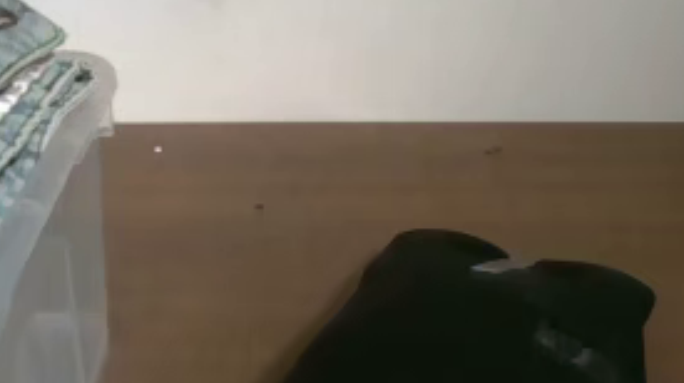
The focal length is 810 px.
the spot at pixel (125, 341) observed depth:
0.39m
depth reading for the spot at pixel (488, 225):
0.50m
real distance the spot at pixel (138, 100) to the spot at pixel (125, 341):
0.28m
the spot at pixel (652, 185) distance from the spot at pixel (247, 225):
0.27m
